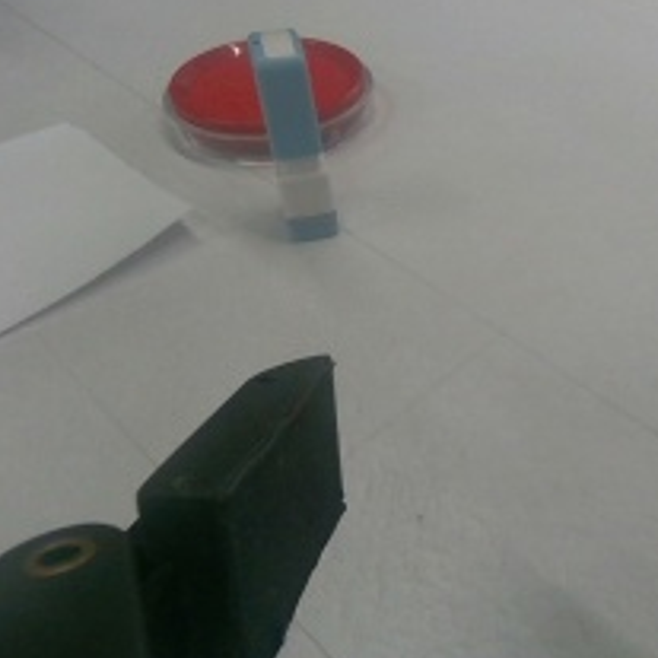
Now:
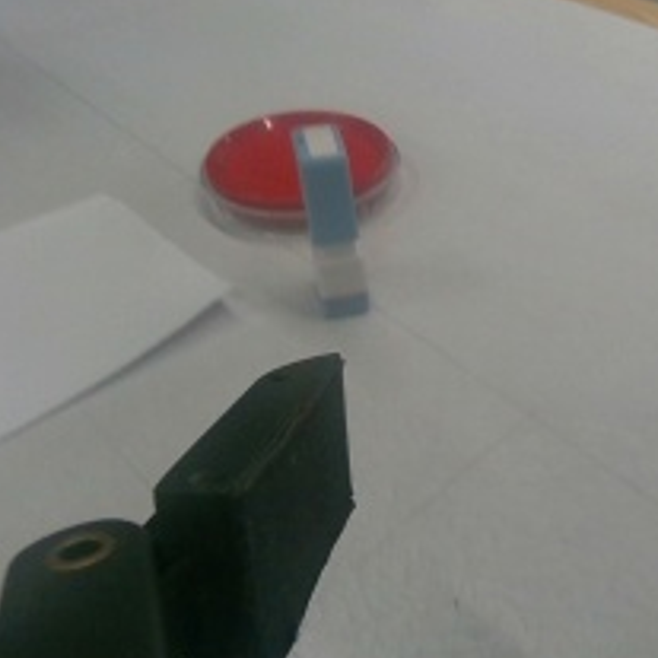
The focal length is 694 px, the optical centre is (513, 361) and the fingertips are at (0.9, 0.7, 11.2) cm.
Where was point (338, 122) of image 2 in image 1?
[304, 39]
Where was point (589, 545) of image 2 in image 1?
[561, 460]
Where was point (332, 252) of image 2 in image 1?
[294, 167]
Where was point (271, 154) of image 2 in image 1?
[238, 80]
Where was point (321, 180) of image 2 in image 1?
[276, 84]
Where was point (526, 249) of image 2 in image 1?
[503, 173]
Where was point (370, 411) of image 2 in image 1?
[336, 331]
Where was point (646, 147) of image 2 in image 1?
[634, 75]
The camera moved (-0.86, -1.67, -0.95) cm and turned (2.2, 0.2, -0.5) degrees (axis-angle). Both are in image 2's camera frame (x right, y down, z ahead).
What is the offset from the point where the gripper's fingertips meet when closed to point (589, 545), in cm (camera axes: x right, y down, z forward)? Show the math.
Match in image 1: (561, 460)
Lens distortion: small
Corrected for the turn = (561, 460) rotated by (-2.2, -0.2, 0.5) degrees = (558, 488)
Parallax in y = 488 - 545 = -57 px
Pixels from centre = 488 - 361 = 127 px
Depth = (focal length * move down - pixels from centre * move ahead) / parallax = (694 * (-1.67) - 127 * (-0.95)) / (-57) = (-1158.98 - (-120.65)) / (-57) = -1038.33 / (-57) = 18.2 cm
Right of the camera = (x - centre x) * depth / focal length = (589 - 513) * 18.2 / 694 = 2.0 cm
Down from the camera = (y - centre y) * depth / focal length = (545 - 361) * 18.2 / 694 = 4.8 cm
Offset = (right, down, depth) - fingertips = (2.0, 4.8, 18.2) - (0.9, 0.7, 11.2) = (1.1, 4.1, 7.0) cm
Between the fingers? no
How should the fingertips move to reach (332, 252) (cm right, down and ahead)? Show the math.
Match in image 1: (294, 167)
Lens distortion: small
Corrected for the turn = (294, 167) rotated by (-2.2, -0.2, 0.5) degrees = (295, 193)
Parallax in y = 193 - 252 = -59 px
Pixels from centre = 193 - 361 = -168 px
Depth = (focal length * move down - pixels from centre * move ahead) / parallax = (694 * (-1.67) - (-168) * (-0.95)) / (-59) = (-1158.98 - 159.6) / (-59) = -1318.58 / (-59) = 22.3 cm
Right of the camera = (x - centre x) * depth / focal length = (332 - 513) * 22.3 / 694 = -5.8 cm
Down from the camera = (y - centre y) * depth / focal length = (252 - 361) * 22.3 / 694 = -3.5 cm
Offset = (right, down, depth) - fingertips = (-5.8, -3.5, 22.3) - (0.9, 0.7, 11.2) = (-6.7, -4.2, 11.1) cm
Between the fingers? no
